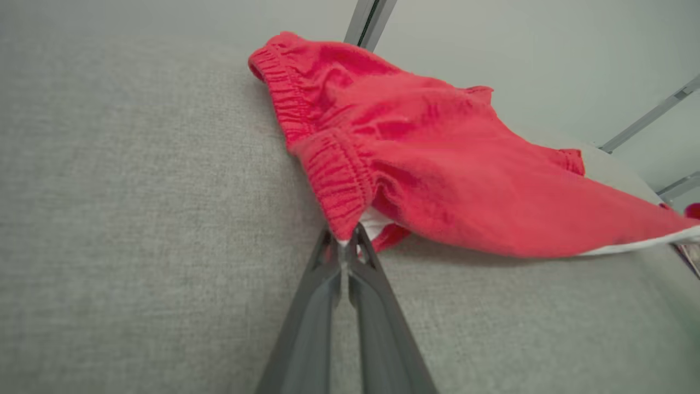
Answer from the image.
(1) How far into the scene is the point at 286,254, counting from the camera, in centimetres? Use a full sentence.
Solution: The point at 286,254 appears at a camera distance of 11.2 centimeters.
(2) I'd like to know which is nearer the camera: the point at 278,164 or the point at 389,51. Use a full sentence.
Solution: Between the point at 278,164 and the point at 389,51, the one closer to the camera is the point at 278,164.
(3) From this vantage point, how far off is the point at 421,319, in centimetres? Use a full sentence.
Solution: Looking through the camera, the point at 421,319 is about 11.9 centimeters away.
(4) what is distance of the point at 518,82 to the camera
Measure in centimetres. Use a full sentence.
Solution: From the viewpoint of this photo, the point at 518,82 is 69.4 centimeters away.
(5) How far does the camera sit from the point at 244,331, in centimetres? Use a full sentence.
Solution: In camera coordinates, the point at 244,331 has a depth of 8.9 centimeters.
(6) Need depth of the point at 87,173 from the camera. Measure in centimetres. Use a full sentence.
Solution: From where the picture was taken, the point at 87,173 is about 9.9 centimeters away.
